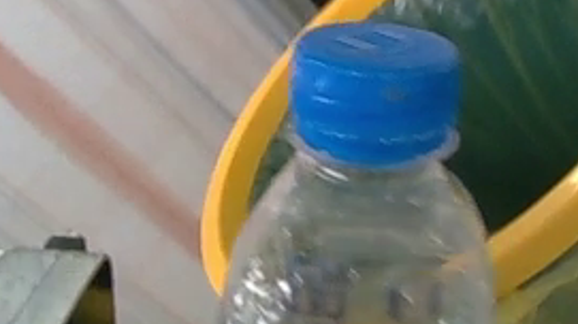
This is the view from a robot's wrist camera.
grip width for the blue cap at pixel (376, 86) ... 0.032 m
